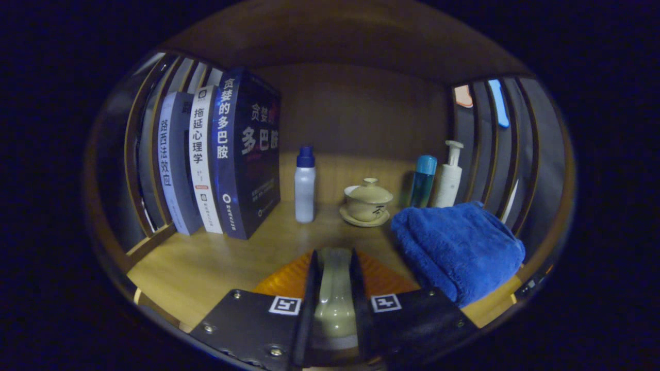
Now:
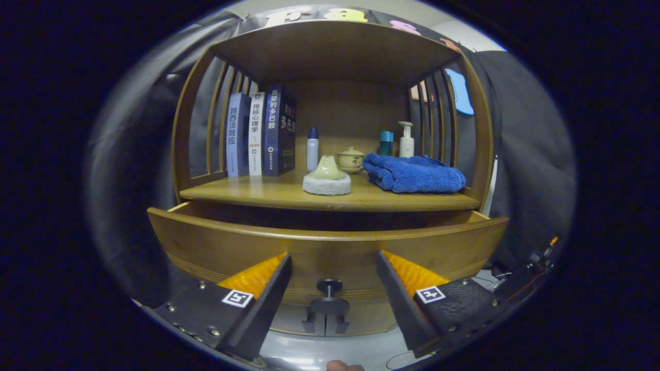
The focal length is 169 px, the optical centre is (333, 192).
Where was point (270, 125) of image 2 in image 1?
[220, 153]
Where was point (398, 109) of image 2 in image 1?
[437, 115]
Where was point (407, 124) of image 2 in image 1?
[456, 146]
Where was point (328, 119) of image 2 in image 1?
[331, 125]
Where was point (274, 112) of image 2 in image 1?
[225, 123]
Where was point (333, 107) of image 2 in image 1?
[340, 105]
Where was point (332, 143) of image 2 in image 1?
[337, 166]
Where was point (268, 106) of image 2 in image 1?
[217, 112]
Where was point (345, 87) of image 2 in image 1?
[360, 75]
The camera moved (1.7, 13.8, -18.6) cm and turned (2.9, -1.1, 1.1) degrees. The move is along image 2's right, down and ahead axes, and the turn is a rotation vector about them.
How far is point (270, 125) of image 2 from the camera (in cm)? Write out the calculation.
Same point in image 1: (220, 153)
Lens distortion: too large to triangulate
Depth ≈ 35.4 cm
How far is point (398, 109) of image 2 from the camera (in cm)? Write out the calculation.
Same point in image 1: (437, 115)
Lens distortion: too large to triangulate
Depth ≈ 49.2 cm
